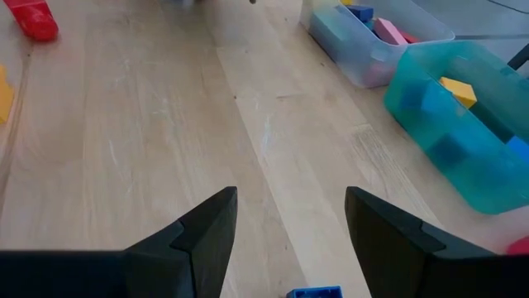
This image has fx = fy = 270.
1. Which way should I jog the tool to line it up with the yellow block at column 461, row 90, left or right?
Right.
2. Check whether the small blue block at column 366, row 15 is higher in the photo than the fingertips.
Yes.
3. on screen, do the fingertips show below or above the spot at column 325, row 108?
Below.
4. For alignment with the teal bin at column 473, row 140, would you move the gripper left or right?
Right.
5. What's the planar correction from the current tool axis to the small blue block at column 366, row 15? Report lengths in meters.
0.128 m right / 0.101 m up.
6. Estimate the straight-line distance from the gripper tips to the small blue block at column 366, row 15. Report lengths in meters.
0.356 m.
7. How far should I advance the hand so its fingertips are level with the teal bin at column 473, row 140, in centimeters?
13.1 cm.
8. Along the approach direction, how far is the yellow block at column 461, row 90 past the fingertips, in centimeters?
22.7 cm.
